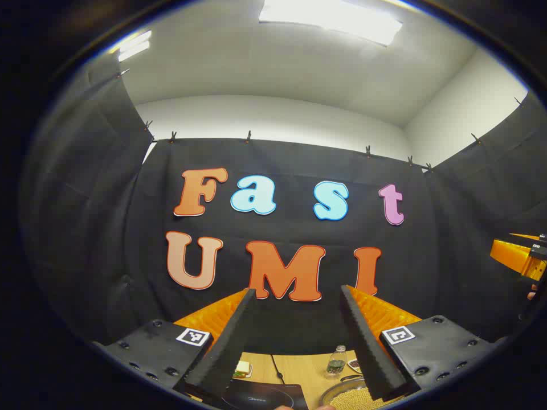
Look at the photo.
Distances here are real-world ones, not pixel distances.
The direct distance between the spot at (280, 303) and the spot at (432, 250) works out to 877 millimetres.
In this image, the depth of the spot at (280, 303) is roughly 653 millimetres.
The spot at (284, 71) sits 1637 millimetres from the camera.
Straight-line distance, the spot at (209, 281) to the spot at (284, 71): 2456 millimetres.
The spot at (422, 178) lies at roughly 897 millimetres from the camera.
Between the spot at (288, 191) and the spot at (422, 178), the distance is 927 millimetres.
